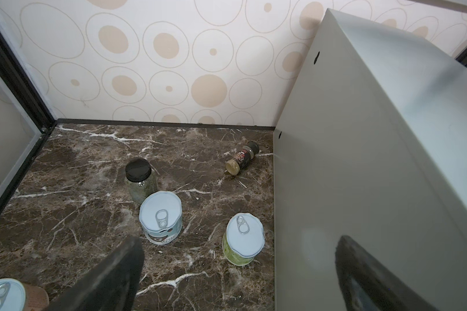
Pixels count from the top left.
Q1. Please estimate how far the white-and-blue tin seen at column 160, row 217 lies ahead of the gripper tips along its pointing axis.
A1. 0.197 metres

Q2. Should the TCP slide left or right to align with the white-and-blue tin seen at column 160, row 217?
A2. left

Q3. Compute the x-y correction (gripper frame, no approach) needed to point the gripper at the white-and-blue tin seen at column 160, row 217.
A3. left 0.138 metres, down 0.192 metres

